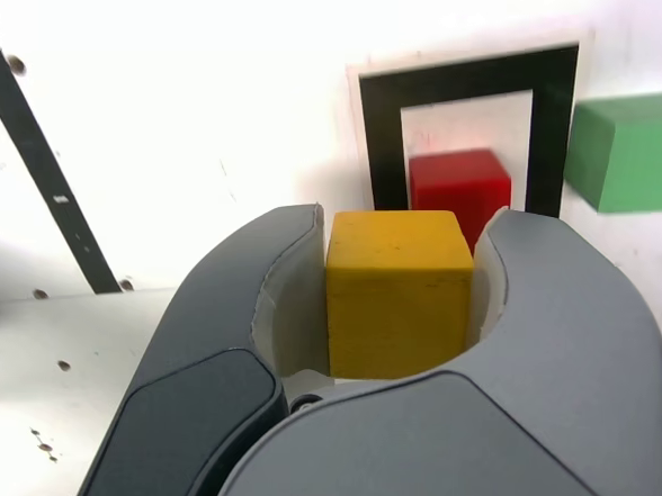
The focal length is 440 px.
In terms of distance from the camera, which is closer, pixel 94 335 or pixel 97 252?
pixel 97 252

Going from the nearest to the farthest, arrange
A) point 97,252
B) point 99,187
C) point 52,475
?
point 99,187 < point 97,252 < point 52,475

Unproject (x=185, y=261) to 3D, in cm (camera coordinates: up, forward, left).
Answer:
(-0.8, 26.8, 9.0)

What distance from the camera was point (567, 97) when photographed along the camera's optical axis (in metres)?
0.206

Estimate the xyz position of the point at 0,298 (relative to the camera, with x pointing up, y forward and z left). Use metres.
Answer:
(-0.035, 0.294, 0.227)

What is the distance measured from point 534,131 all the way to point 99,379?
0.338 m

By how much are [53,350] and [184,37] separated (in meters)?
0.248

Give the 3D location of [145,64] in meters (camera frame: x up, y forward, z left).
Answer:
(0.089, 0.210, 0.090)

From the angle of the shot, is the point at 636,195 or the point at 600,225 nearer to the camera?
the point at 636,195

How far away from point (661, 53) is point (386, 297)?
0.181 m

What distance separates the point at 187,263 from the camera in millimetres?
269

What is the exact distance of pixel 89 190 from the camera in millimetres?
247

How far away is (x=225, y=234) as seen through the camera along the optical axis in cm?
25.6

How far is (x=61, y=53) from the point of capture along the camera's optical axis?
210 millimetres

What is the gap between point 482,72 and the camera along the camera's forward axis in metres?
0.203

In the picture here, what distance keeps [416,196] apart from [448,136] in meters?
0.043

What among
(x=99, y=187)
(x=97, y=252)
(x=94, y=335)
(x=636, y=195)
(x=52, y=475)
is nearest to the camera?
(x=636, y=195)

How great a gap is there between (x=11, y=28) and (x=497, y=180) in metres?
0.236

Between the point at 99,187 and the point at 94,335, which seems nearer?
the point at 99,187

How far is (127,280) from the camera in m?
0.279

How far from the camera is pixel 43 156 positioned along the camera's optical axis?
0.781 ft

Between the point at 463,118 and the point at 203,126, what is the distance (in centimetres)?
13.0

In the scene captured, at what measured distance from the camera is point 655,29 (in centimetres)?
19.0
